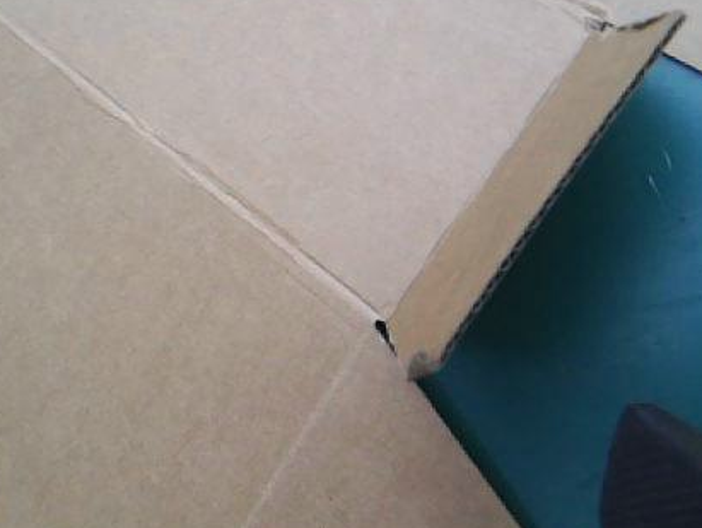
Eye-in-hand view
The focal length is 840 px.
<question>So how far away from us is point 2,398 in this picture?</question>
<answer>30.7 cm.</answer>
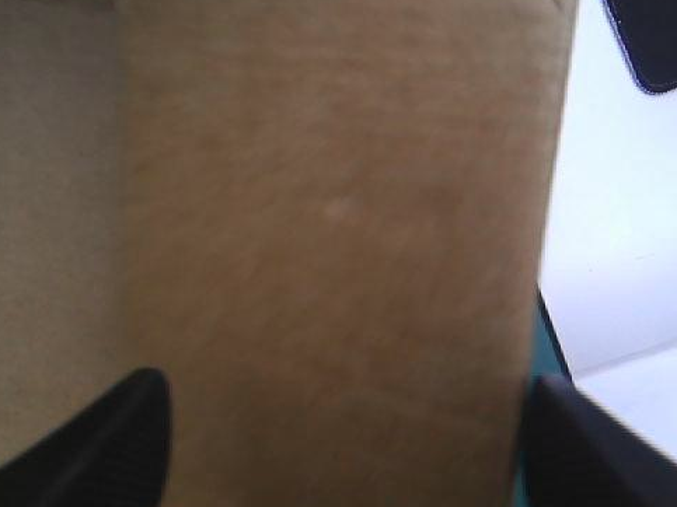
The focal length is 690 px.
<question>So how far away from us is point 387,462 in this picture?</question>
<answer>13.0 cm.</answer>
